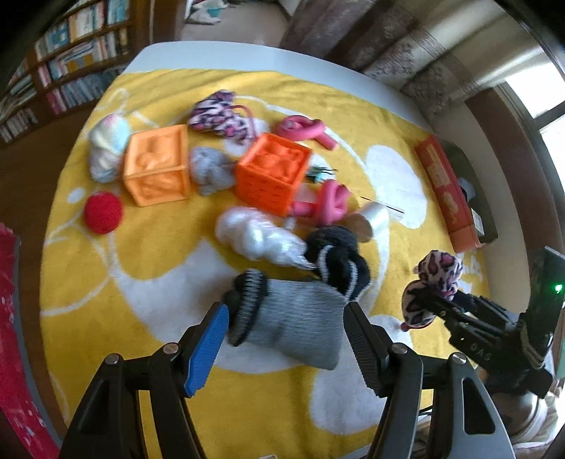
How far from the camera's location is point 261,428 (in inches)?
5.96

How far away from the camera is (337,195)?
0.735 ft

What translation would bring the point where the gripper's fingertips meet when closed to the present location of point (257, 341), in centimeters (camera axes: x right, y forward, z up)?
(-2.2, 2.2, -3.6)

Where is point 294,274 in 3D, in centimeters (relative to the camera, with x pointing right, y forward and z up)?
(0.8, 20.6, -2.5)

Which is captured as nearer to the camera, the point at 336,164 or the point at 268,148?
the point at 268,148

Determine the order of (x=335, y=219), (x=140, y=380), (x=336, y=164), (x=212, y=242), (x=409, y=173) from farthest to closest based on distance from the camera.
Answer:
1. (x=409, y=173)
2. (x=336, y=164)
3. (x=335, y=219)
4. (x=212, y=242)
5. (x=140, y=380)

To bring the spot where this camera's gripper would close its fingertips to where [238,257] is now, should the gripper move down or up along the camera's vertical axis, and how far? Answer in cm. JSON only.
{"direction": "up", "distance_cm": 2.7}

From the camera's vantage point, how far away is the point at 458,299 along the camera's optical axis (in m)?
0.175

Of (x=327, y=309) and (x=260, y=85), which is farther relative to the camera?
(x=260, y=85)

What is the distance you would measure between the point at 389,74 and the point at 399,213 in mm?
468

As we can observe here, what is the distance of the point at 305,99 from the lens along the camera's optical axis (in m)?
0.297

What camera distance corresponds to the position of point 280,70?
1.029ft

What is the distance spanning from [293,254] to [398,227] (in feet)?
0.614

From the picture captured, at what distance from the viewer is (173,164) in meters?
0.149

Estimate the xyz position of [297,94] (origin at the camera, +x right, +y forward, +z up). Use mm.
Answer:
(18, 295, 256)

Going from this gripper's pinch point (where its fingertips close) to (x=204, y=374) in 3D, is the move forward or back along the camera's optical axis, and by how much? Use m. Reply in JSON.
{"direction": "back", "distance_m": 0.052}

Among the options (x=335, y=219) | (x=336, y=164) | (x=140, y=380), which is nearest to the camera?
(x=140, y=380)

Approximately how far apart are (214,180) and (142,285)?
0.113 metres

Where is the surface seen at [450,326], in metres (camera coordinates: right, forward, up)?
(0.138, 0.136, -0.066)

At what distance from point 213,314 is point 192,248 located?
0.325 ft

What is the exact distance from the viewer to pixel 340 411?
0.585 feet

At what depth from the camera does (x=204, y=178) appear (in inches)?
6.96

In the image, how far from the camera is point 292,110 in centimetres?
27.8

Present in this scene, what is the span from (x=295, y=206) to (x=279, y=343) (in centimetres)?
12.3

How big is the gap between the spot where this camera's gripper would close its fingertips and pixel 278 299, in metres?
0.022

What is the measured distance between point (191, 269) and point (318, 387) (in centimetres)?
16.4
